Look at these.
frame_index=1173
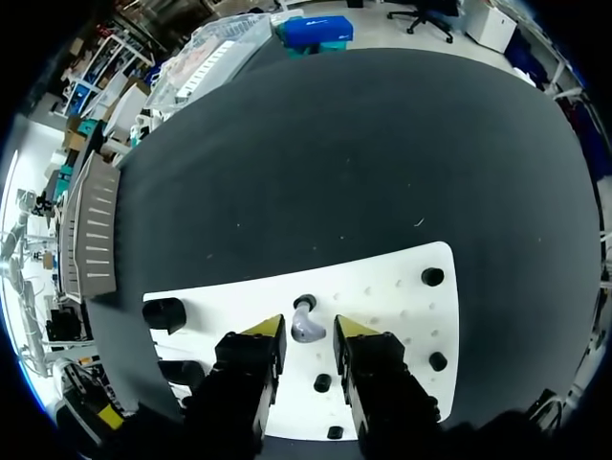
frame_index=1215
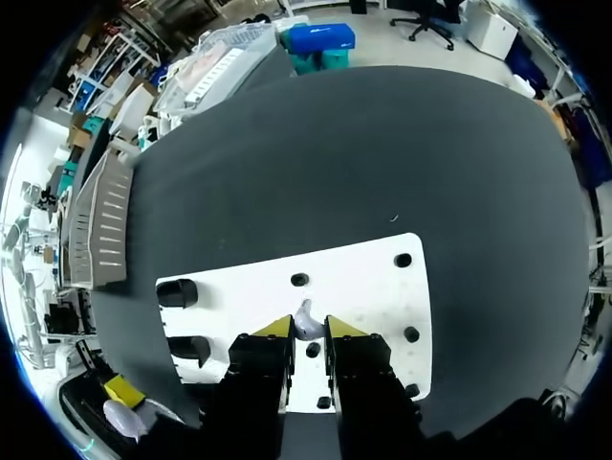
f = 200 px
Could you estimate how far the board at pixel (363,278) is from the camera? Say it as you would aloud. one hundred fifty millimetres
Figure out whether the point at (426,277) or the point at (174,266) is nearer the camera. the point at (426,277)
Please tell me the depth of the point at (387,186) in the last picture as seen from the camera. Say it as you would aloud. one hundred sixty millimetres
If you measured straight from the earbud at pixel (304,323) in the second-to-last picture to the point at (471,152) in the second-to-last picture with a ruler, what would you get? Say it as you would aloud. one hundred seventy-four millimetres
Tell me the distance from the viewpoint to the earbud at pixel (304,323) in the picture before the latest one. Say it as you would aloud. ninety-five millimetres
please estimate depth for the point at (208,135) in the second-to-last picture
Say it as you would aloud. one hundred seventy-two millimetres
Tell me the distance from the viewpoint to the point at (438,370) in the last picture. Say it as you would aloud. one hundred thirty-one millimetres
